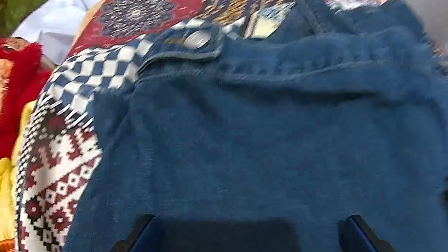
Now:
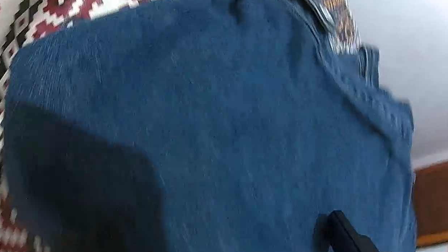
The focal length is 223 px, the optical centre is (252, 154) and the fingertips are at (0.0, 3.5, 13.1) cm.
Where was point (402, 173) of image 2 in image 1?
[424, 107]
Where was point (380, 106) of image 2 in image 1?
[345, 58]
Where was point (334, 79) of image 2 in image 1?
[263, 85]
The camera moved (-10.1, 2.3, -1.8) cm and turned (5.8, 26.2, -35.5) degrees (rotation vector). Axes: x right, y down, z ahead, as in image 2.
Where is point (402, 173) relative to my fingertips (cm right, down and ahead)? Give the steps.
In image 1: (424, 107)
Lens distortion: large, but it has little effect on this depth
With the camera's turn undone = (424, 107) rotated by (-5.8, -26.2, 35.5) degrees = (292, 196)
Shift in x = 292 - 402 = -110 px
Pixels from centre = 292 - 252 = 40 px
Depth = (focal length * move right - pixels from centre * move ahead) / shift = (223 * (-10.1) - 40 * (-1.8)) / (-110) = (-2252.3 - (-72)) / (-110) = -2180.3 / (-110) = 19.8 cm
Right of the camera: about 16.1 cm
Down from the camera: about 2.0 cm
From the fingertips = (right, down, depth) - fingertips = (16.1, 2.0, 19.8) - (0.0, 3.5, 13.1) = (16.1, -1.5, 6.7) cm
Between the fingers? no
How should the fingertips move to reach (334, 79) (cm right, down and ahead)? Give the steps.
In image 1: (263, 85)
Lens distortion: large, but it has little effect on this depth
With the camera's turn undone = (263, 85) rotated by (-5.8, -26.2, 35.5) degrees = (197, 94)
Shift in x = 197 - 334 = -137 px
Pixels from centre = 197 - 252 = -55 px
Depth = (focal length * move right - pixels from centre * move ahead) / shift = (223 * (-10.1) - (-55) * (-1.8)) / (-137) = (-2252.3 - 99) / (-137) = -2351.3 / (-137) = 17.2 cm
Right of the camera: about 6.9 cm
Down from the camera: about -6.3 cm
From the fingertips = (right, down, depth) - fingertips = (6.9, -6.3, 17.2) - (0.0, 3.5, 13.1) = (6.9, -9.8, 4.1) cm
Between the fingers? no
